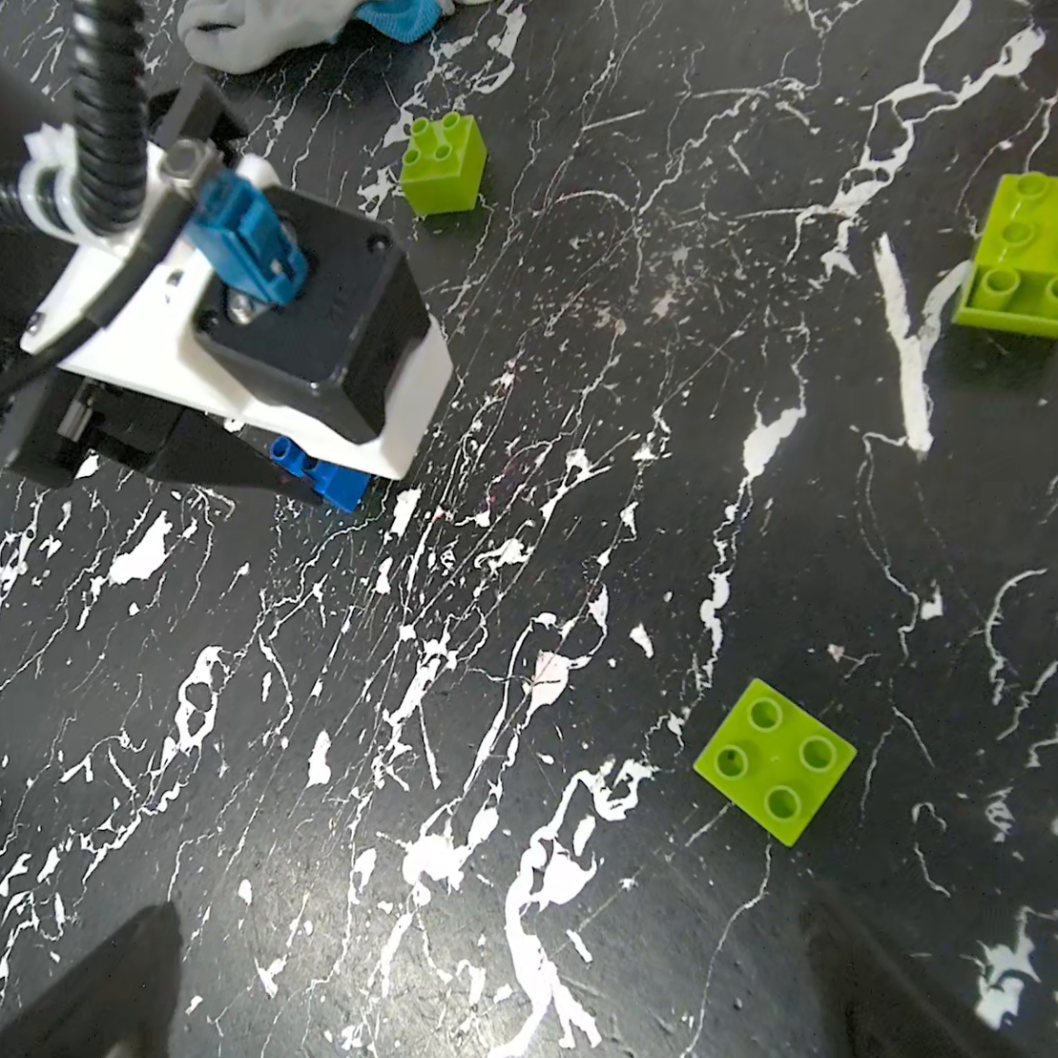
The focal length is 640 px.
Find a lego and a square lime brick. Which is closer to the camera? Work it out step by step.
Lego: at (444, 162), depth ≈ 28.9 cm
Square lime brick: at (775, 758), depth ≈ 18.3 cm
Depths: 18.3 < 28.9
Closer: square lime brick
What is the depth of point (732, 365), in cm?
24.0
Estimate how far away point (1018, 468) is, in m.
0.20
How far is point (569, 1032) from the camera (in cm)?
20.1
